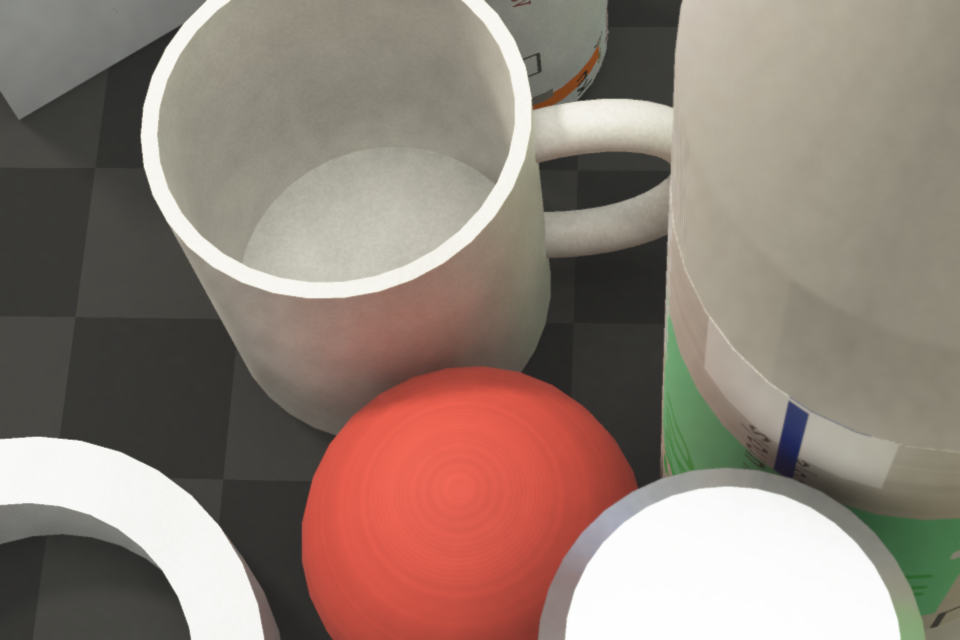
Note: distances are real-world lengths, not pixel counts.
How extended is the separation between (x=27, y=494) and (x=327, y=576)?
0.077 m

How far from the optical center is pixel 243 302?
1.150 feet

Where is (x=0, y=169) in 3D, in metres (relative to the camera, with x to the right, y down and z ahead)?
(-0.113, -0.035, 0.444)

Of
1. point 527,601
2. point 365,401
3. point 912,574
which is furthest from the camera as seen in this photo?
point 365,401

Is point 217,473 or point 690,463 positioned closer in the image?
point 690,463

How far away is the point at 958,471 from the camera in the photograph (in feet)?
0.831

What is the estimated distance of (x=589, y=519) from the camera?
1.121 feet

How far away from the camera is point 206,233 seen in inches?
15.38

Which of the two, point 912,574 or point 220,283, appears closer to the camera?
point 912,574

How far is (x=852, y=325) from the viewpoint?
0.218 m

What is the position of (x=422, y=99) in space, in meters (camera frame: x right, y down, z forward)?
(-0.012, -0.048, 0.409)

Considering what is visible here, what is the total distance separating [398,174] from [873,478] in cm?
19.2

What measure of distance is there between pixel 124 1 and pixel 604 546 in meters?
0.225

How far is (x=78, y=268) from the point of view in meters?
0.432

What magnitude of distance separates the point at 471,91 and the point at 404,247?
0.047 metres

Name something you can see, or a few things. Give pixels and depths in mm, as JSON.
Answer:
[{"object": "mug", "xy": [375, 189], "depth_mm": 430}]

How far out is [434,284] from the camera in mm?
342

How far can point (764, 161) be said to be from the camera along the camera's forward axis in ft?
0.699
